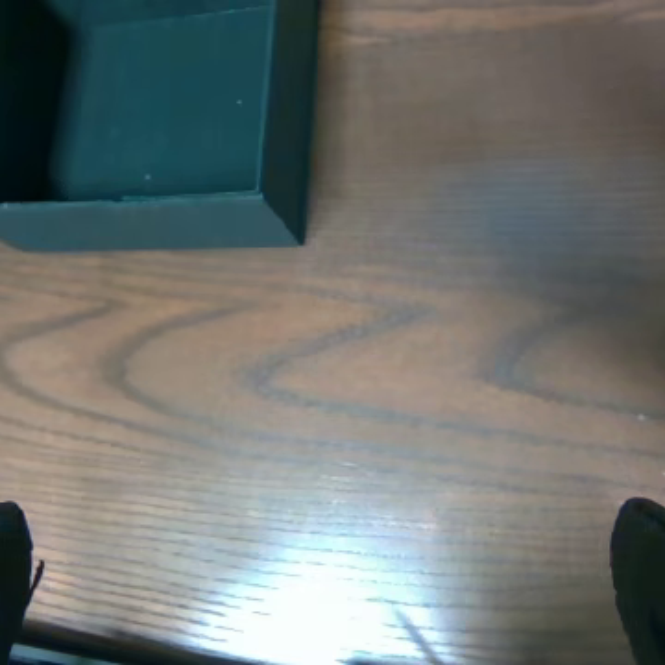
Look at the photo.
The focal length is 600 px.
On which side, left or right, of the fingers is the box @ 135,141? Reply in plain English. The box @ 135,141? left.
How far is the box @ 135,141 from me, looking through this camera? Roughly is fine. Reply in plain English. Its depth is about 0.42 m.
